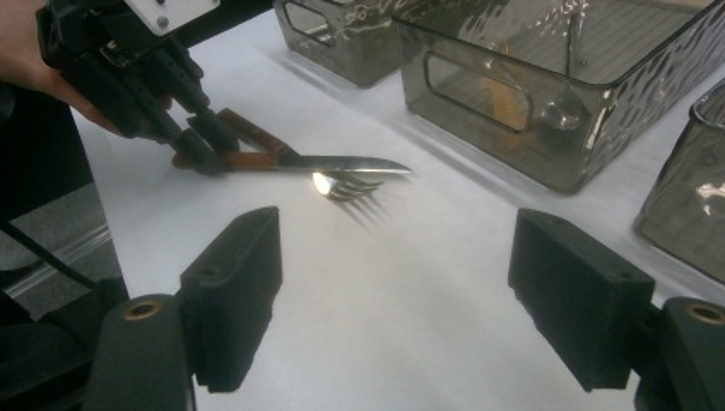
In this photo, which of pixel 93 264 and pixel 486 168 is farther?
pixel 93 264

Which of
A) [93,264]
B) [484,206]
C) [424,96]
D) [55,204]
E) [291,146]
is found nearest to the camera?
[484,206]

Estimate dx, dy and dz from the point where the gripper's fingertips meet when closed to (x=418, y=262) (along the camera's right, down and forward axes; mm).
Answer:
(23, 26, 102)

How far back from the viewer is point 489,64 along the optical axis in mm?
206

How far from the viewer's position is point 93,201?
136.2 cm

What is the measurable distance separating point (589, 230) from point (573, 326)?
0.508ft

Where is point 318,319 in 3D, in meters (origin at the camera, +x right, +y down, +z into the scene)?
(-0.024, 0.062, 0.203)

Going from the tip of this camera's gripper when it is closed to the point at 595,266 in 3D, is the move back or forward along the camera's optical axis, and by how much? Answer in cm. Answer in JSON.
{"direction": "back", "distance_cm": 4.2}

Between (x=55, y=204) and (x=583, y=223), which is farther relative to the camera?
(x=55, y=204)

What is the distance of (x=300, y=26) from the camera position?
1.208ft

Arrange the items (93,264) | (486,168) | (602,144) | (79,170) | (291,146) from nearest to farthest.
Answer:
(602,144) → (486,168) → (291,146) → (93,264) → (79,170)

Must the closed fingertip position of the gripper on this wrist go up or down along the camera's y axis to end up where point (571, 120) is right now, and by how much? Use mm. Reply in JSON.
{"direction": "up", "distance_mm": 49}

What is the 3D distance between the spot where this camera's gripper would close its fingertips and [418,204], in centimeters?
13.3

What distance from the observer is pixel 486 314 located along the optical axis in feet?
0.615

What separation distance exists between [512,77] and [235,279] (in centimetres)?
18.7

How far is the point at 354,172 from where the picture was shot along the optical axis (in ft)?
0.884

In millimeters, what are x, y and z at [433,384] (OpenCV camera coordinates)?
(33, 82, 171)

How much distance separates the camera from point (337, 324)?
7.83 inches

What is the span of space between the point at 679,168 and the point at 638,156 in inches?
3.24

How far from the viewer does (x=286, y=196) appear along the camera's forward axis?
27.1cm

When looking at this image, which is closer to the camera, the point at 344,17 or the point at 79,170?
the point at 344,17

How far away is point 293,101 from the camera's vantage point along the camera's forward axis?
351mm

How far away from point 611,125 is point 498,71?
0.065 meters

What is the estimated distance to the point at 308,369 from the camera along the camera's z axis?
0.612ft

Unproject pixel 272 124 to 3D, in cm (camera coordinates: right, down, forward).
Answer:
(-8.0, -7.3, 33.4)

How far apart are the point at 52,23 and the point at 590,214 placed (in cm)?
33.1
